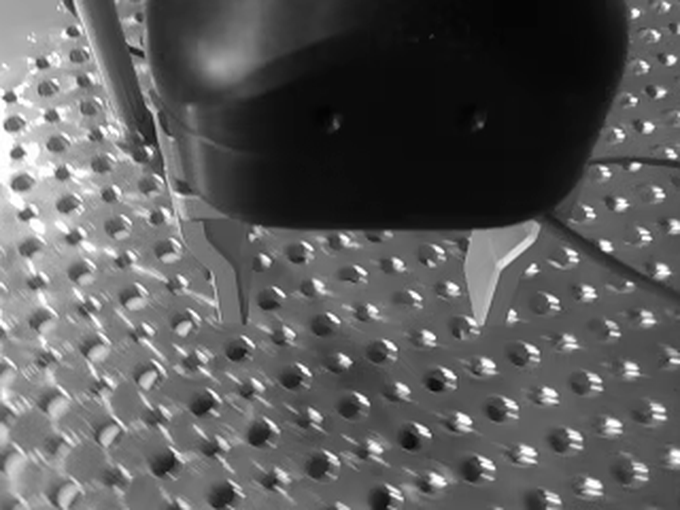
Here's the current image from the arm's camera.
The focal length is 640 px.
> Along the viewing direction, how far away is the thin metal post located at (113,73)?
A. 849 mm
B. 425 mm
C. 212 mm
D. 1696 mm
C. 212 mm
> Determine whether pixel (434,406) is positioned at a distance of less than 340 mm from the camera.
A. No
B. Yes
B. Yes
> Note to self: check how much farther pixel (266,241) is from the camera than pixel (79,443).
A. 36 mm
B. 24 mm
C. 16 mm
A. 36 mm
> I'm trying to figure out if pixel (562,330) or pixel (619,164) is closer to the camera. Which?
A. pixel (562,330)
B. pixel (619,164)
A. pixel (562,330)
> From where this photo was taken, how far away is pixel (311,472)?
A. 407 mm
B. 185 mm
B. 185 mm
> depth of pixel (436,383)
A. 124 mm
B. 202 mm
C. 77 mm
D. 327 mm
B. 202 mm
